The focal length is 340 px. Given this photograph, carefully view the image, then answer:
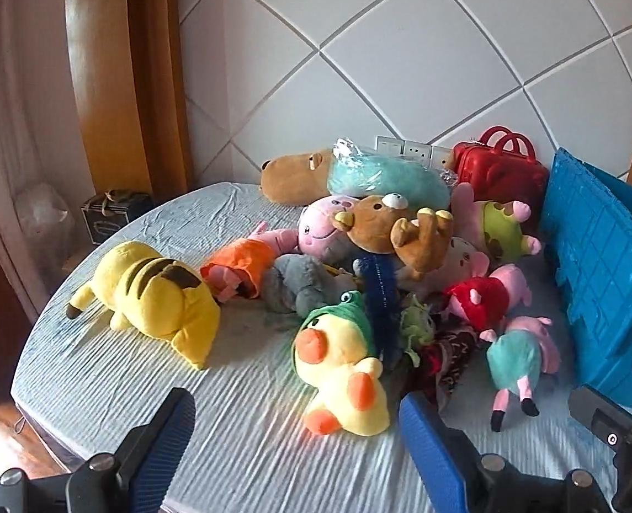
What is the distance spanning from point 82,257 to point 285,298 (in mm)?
958

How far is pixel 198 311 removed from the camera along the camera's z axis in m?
0.50

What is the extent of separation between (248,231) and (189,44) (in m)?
0.71

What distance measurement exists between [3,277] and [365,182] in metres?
1.76

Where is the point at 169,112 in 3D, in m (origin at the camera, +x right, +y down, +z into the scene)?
(-0.455, -0.481, 0.951)

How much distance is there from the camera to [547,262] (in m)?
0.69

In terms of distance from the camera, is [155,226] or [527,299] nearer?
[527,299]

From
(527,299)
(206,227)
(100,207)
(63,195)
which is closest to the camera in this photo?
(527,299)

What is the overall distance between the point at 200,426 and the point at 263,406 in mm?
94

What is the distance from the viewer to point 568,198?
59.9cm

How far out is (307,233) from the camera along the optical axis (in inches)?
25.93

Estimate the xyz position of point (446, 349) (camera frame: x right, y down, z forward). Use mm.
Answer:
(189, 128, 448)

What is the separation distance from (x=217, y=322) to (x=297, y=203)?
0.47 metres

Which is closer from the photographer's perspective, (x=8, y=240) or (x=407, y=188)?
(x=407, y=188)

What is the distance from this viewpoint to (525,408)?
1.192 ft

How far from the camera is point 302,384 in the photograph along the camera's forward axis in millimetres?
469

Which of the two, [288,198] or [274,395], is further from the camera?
[288,198]

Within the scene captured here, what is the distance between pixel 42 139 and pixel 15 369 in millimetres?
1261

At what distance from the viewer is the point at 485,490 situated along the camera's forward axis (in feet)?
0.20

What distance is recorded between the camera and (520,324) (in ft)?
1.62

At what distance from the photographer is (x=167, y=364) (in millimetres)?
483

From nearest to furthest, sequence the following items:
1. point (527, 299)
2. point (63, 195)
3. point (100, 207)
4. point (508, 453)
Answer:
point (508, 453) < point (527, 299) < point (100, 207) < point (63, 195)

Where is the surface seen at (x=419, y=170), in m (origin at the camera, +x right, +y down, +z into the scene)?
(0.189, -0.162, 0.591)
